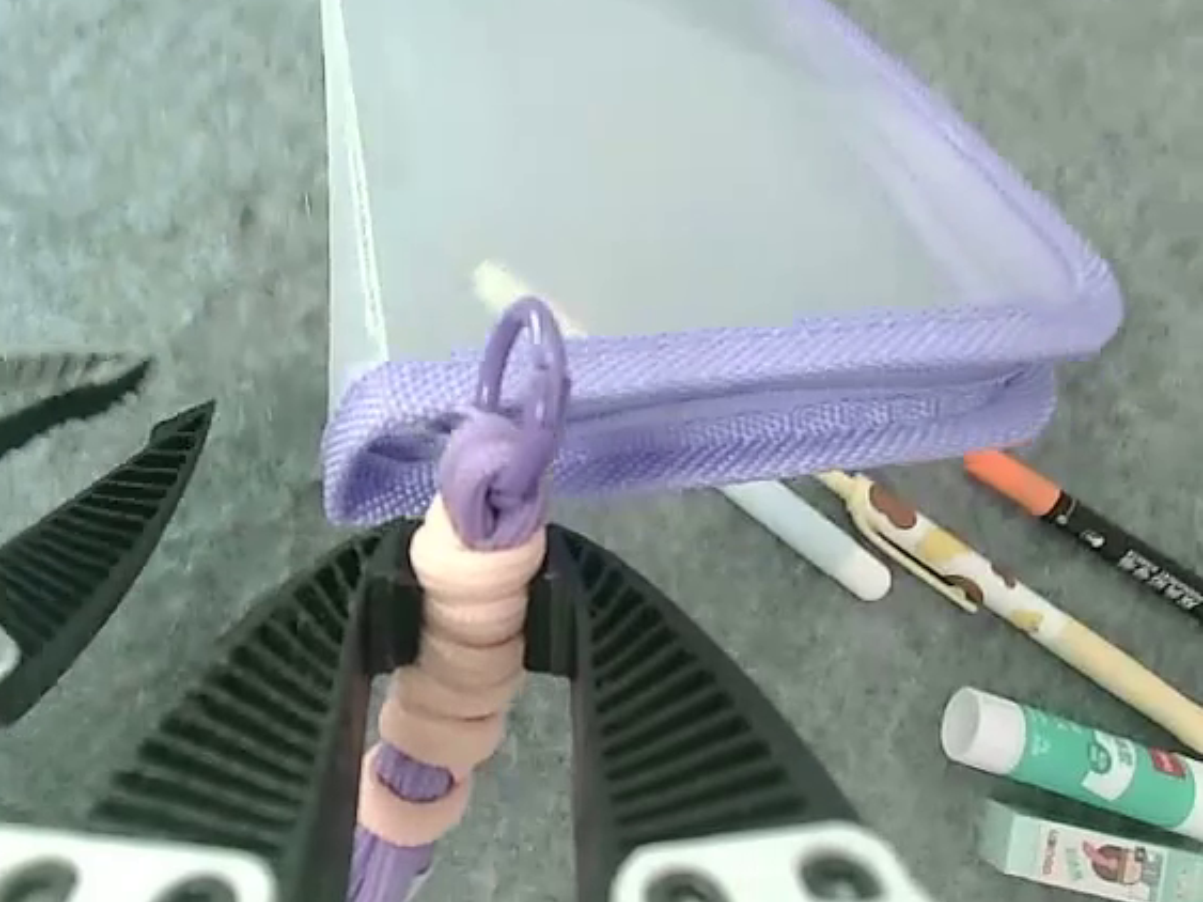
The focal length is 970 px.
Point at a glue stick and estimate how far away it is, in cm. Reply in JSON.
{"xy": [1065, 749], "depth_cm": 25.9}
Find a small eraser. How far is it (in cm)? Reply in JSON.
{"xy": [1086, 856], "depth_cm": 25.9}
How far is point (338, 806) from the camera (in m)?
0.09
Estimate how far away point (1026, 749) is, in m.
0.26
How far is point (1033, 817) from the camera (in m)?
0.26
